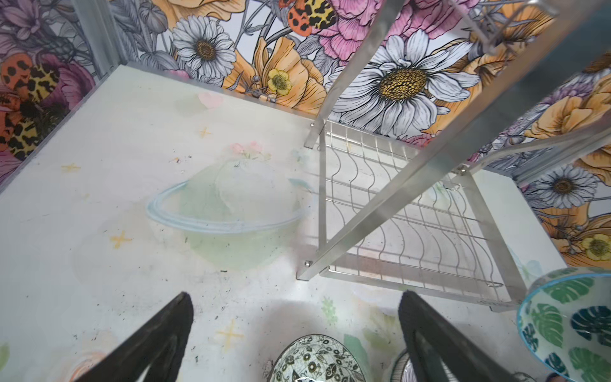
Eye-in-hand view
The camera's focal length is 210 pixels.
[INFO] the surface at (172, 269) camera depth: 29 centimetres
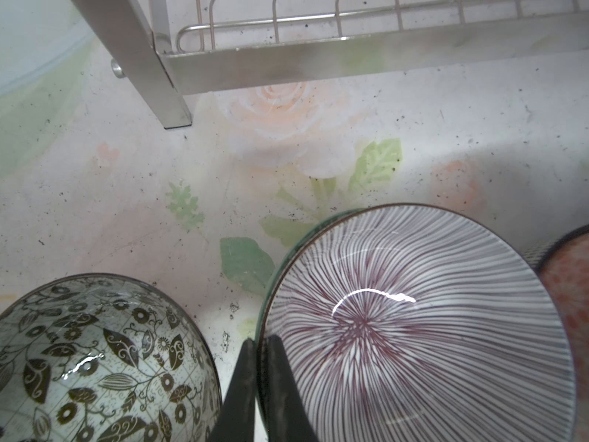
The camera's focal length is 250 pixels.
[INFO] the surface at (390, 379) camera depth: 13 centimetres
